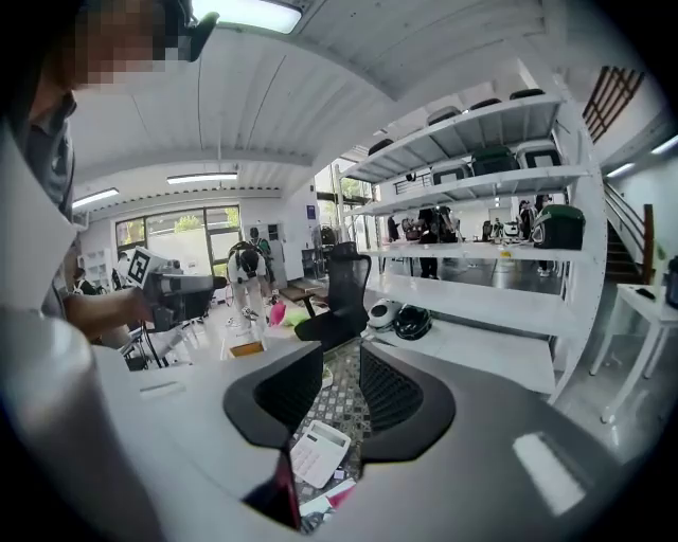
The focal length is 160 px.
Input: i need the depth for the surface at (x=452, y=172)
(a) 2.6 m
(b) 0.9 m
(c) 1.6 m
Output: b
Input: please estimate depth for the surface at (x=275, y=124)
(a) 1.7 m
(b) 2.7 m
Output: a
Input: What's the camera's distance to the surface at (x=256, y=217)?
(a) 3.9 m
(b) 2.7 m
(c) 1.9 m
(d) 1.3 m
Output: a
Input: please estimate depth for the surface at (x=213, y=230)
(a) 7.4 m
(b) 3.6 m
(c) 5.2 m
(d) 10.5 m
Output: b
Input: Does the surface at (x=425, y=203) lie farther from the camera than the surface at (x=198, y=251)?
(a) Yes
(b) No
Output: b
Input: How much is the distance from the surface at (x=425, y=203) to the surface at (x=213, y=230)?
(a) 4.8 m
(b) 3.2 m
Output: a
